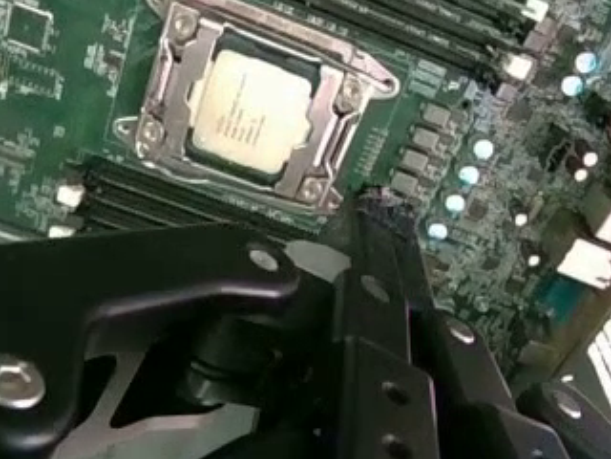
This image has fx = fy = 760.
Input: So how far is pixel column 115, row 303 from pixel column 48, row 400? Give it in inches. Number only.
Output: 0.8
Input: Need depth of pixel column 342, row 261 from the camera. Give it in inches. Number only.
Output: 5.3
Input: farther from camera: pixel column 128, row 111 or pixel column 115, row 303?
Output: pixel column 128, row 111
